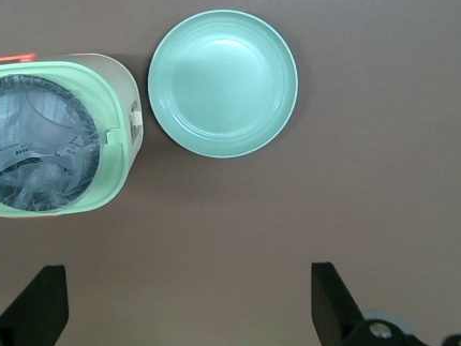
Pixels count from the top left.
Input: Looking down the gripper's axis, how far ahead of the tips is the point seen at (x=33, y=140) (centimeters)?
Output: The forward offset of the point seen at (x=33, y=140) from the gripper's fingertips along the approach axis is 24.7 cm.
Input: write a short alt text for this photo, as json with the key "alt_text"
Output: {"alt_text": "a round mint-green plate and a pale green and white container on a plain brownish-grey surface, with dark gripper fingers at the bottom edge"}
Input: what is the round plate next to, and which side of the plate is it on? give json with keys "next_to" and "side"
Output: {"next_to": "a pale green and white container", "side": "left"}
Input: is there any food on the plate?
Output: no, it's empty
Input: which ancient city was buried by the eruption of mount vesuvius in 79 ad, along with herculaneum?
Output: pompeii
